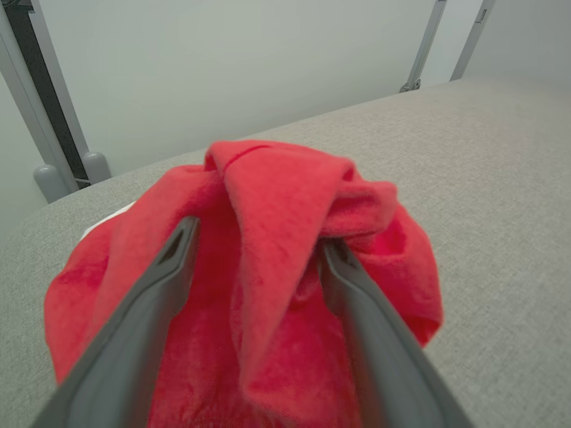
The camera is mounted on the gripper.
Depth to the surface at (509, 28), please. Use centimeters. 86.0 cm
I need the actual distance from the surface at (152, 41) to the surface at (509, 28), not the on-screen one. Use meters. 0.996 m
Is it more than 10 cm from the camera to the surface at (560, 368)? yes
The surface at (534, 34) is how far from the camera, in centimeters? 81.2 cm
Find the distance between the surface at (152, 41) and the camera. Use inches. 18.3 in
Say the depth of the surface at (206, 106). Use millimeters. 605 mm
